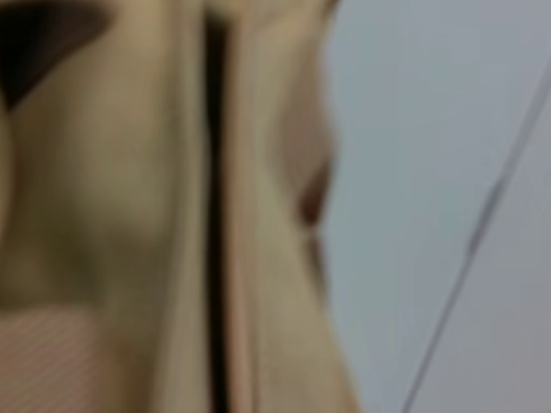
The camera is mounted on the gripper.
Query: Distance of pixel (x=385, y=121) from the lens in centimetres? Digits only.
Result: 58.0
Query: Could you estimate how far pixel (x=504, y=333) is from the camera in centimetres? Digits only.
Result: 51.0
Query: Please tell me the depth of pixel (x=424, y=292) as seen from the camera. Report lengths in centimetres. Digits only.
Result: 54.2
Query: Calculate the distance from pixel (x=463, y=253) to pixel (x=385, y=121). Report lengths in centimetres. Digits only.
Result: 11.7
